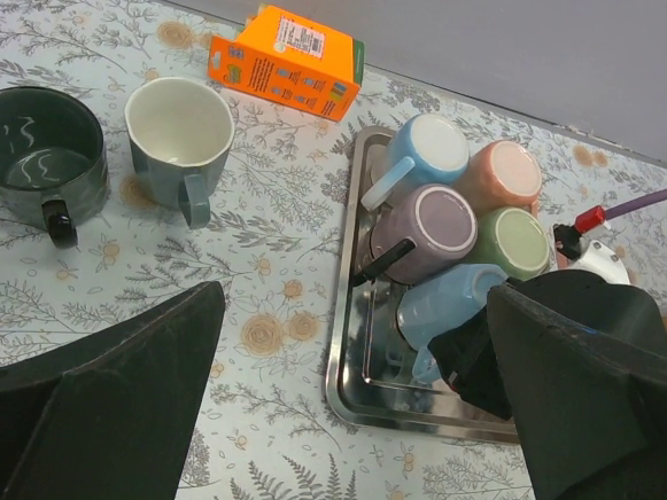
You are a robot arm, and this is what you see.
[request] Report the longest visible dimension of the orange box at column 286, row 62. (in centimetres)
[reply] Around 15.6 cm
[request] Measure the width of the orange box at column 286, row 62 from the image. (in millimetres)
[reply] Around 98 mm
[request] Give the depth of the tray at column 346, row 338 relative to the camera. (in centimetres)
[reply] Around 45.7 cm
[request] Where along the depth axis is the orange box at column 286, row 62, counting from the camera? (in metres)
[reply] Around 0.469 m
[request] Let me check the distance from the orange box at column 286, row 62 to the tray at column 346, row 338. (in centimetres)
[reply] Around 29.3 cm
